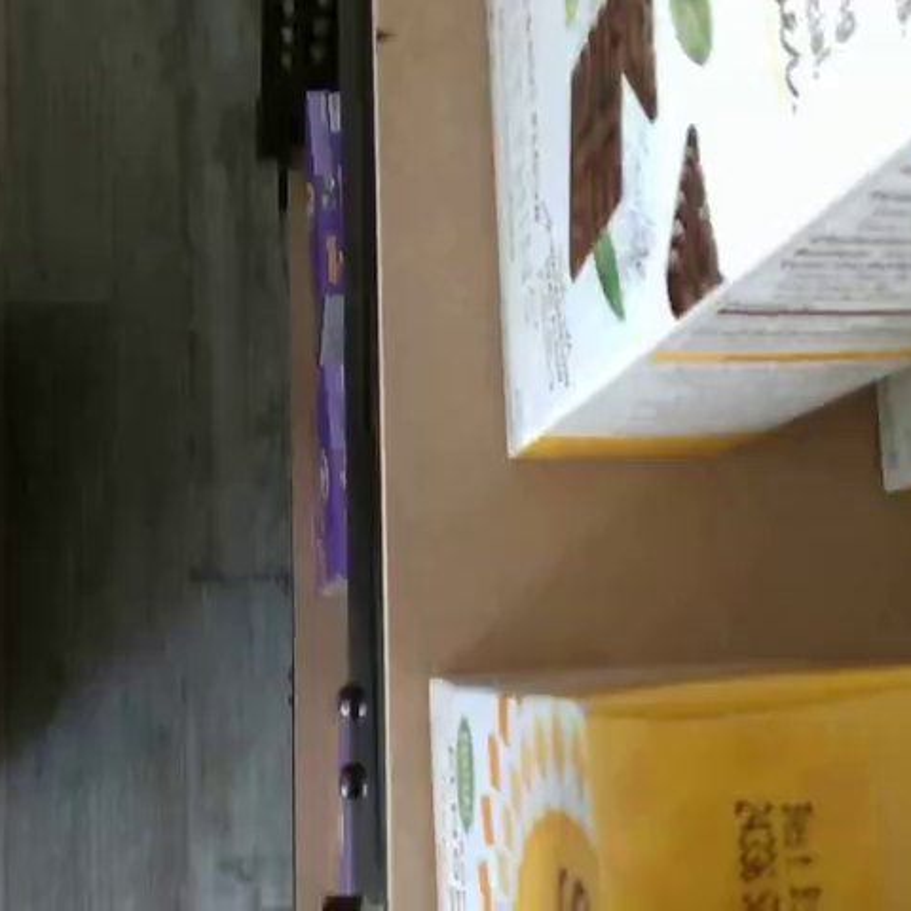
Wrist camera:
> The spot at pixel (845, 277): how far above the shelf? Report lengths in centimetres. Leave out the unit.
13.4
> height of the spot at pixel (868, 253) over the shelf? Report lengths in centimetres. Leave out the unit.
14.3
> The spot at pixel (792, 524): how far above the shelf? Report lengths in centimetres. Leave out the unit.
0.0
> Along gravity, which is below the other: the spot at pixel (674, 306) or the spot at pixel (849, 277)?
spot at pixel (674, 306)
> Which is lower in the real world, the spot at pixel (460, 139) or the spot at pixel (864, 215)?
spot at pixel (460, 139)
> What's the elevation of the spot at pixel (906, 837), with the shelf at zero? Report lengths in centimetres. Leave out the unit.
13.6
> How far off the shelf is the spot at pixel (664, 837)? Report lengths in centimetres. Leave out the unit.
13.7
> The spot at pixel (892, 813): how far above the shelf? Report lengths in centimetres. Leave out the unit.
13.7
